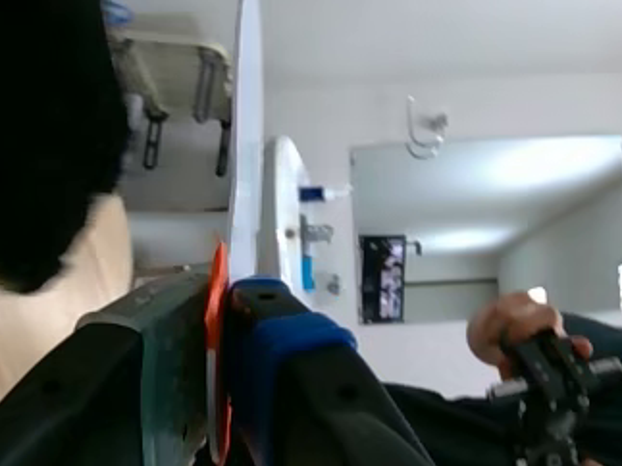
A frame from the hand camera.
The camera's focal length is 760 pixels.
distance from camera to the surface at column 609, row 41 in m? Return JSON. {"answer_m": 2.29}
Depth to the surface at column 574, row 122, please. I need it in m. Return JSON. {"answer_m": 2.51}
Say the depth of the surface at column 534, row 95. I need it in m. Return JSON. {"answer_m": 2.54}
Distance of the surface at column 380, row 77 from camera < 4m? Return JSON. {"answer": true}
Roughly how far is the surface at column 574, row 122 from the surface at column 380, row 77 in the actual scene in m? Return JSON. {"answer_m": 0.66}
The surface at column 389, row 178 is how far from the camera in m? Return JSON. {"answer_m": 2.69}
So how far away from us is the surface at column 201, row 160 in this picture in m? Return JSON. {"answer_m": 2.69}
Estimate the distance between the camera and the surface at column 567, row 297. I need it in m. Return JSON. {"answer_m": 2.67}
